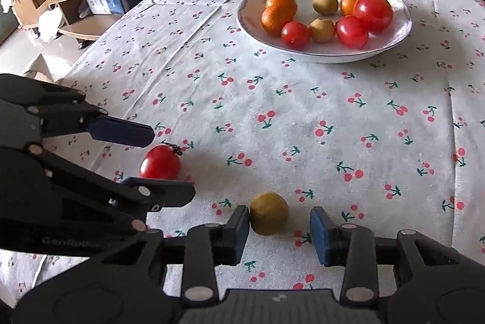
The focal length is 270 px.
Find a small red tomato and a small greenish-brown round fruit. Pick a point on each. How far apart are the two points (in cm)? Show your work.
Small red tomato: at (351, 30), depth ≈ 23.4 cm
Small greenish-brown round fruit: at (269, 209), depth ≈ 13.8 cm
Gap across the image ≈ 15.9 cm
Depth gap = 23.4 - 13.8 = 9.6 cm
Straight-line distance = √(gap across the image² + depth gap²) = √(15.9² + 9.6²) = 18.6 cm
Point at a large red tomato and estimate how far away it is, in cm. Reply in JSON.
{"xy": [371, 9], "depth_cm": 23.3}
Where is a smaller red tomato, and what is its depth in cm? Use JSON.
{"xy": [161, 163], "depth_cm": 18.0}
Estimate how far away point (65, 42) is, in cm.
94.3
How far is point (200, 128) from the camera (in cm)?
22.2
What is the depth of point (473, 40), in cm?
25.5
